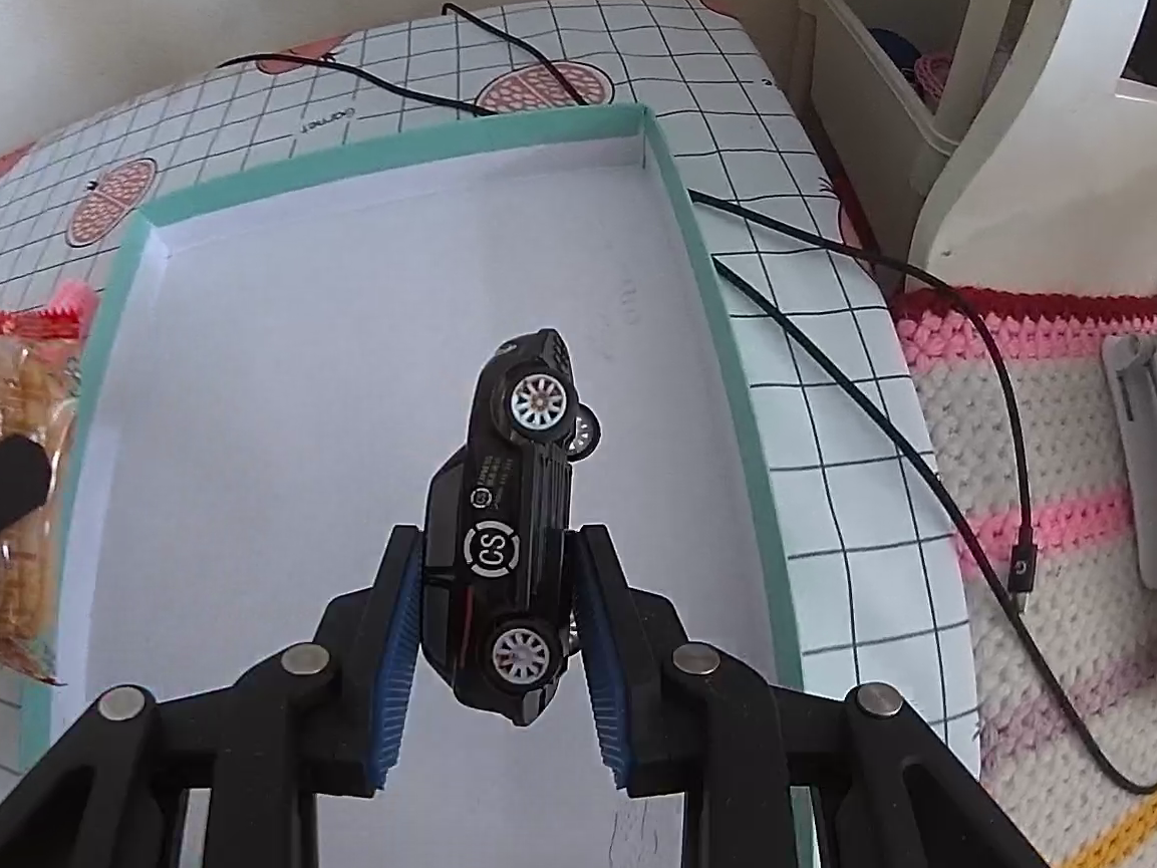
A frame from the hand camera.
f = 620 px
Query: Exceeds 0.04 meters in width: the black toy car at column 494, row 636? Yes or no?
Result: no
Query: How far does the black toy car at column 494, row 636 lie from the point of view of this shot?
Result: 96 millimeters
